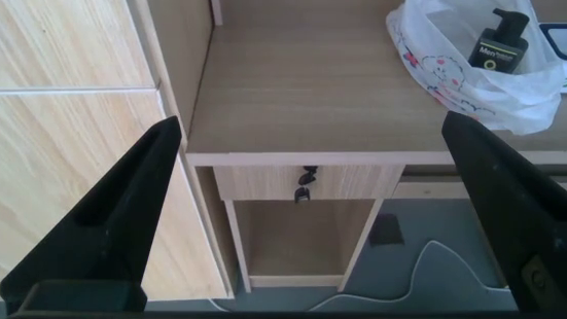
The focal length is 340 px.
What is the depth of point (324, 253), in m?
0.974
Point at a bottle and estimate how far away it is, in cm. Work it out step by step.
Pixel: (501, 46)
Edges: (483, 32), (524, 53)
Span in pixels = √((524 − 483)² + (53 − 32)²) = 46 px
Actual span ≈ 6.1 cm
Distance from the camera = focal length × actual span / span in pixels = 340 × 6.1 / 46 = 45.1 cm
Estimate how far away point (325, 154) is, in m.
0.470
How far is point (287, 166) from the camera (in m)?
0.503
